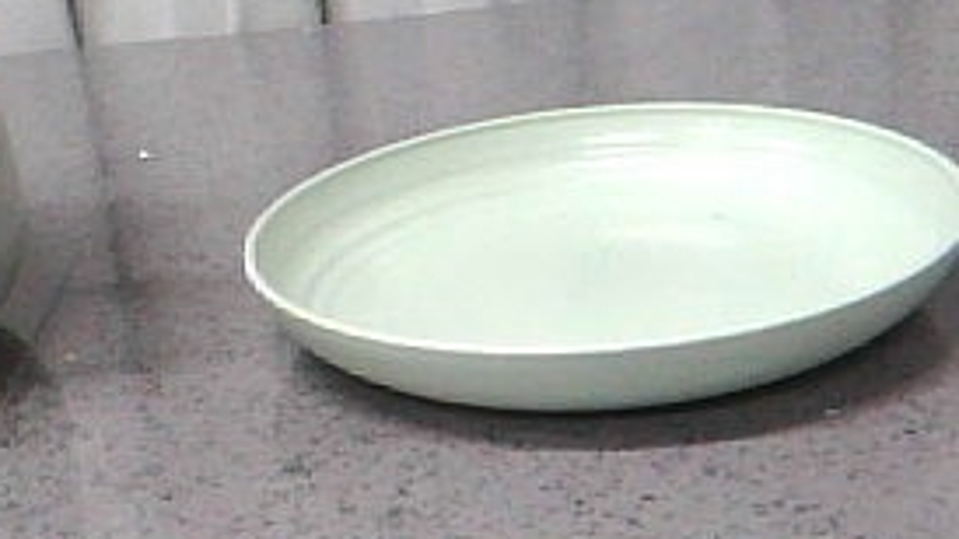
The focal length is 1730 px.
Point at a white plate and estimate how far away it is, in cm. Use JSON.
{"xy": [645, 250], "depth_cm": 51.0}
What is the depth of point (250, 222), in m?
0.59
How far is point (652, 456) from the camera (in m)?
0.40
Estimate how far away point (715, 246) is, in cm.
50.2
